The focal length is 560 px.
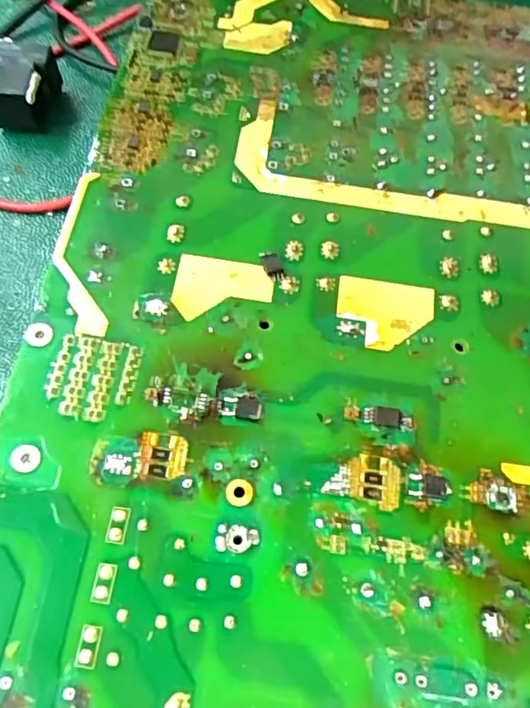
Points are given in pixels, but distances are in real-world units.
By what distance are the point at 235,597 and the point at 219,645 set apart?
1.2 cm

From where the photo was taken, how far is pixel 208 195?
200 millimetres

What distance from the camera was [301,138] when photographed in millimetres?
215

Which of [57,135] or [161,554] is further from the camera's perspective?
[57,135]

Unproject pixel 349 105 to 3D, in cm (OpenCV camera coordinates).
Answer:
(3.4, -9.9, 22.3)

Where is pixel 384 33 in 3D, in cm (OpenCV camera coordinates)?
(5.2, -13.9, 24.2)

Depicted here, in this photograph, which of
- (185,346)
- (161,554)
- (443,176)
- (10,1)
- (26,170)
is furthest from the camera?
(10,1)

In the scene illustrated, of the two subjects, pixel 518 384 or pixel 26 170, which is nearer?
pixel 518 384

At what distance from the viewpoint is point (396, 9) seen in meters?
0.249

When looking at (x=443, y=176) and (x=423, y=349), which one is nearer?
(x=423, y=349)

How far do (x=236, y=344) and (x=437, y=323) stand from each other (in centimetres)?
6.7

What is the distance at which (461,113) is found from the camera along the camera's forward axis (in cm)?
22.5

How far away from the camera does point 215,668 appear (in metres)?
0.140

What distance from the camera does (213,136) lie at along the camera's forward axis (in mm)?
211

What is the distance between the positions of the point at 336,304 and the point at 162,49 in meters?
0.135

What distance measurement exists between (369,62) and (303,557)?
7.78 inches

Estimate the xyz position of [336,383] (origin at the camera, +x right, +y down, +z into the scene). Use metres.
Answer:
(0.022, 0.009, 0.173)

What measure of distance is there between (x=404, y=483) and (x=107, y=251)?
0.121 m

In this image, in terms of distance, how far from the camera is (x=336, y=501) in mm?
158

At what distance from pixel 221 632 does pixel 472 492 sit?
0.262ft

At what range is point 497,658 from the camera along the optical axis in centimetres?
14.3

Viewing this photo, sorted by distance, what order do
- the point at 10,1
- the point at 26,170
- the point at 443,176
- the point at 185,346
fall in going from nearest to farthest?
the point at 185,346, the point at 443,176, the point at 26,170, the point at 10,1

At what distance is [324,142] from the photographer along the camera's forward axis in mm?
214
